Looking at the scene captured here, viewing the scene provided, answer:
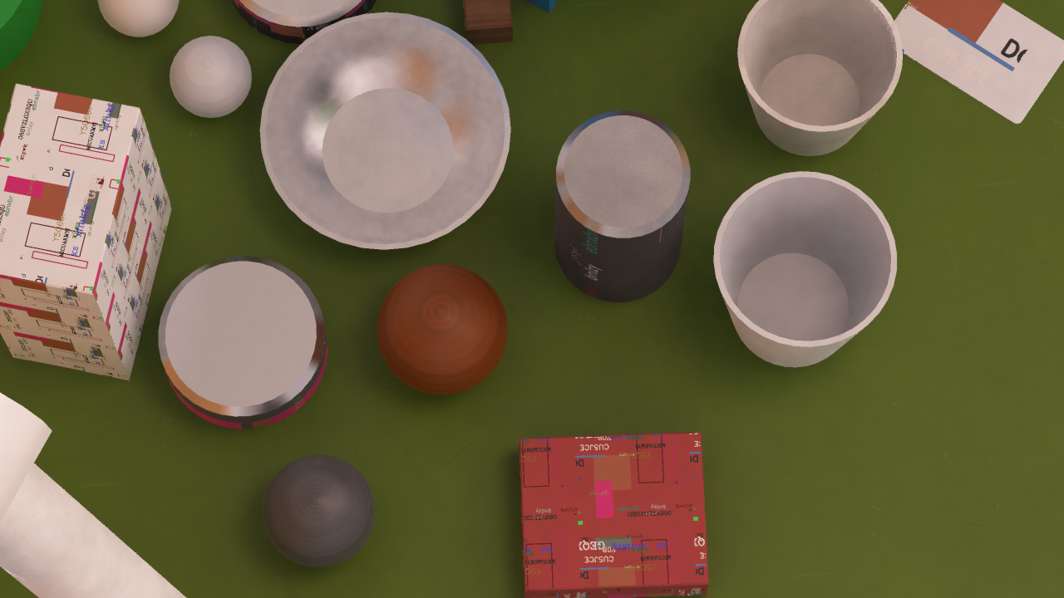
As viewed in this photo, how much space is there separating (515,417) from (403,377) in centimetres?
6.9

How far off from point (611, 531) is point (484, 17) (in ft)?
0.93

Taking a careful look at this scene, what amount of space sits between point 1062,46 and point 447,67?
32.7cm

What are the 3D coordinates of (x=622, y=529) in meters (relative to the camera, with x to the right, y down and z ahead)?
(0.045, 0.116, 1.800)

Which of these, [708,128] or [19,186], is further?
[708,128]

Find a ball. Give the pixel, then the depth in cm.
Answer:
(442, 329), 179.0 cm

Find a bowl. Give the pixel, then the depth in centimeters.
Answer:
(385,130), 188.4 centimeters

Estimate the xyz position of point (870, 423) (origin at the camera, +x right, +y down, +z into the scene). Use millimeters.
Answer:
(174, 64, 1844)

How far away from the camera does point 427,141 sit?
1882 millimetres

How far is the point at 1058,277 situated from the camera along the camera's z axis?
6.123 ft

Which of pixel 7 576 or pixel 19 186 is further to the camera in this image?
pixel 7 576

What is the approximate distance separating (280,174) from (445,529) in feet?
0.66

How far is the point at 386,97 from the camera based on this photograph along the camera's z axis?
6.198 feet

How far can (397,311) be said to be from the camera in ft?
5.91

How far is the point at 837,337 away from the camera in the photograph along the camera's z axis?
1764mm

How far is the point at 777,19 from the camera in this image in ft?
6.08

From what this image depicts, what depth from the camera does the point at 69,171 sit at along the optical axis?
5.621 feet

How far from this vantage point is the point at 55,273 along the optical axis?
169.9 cm
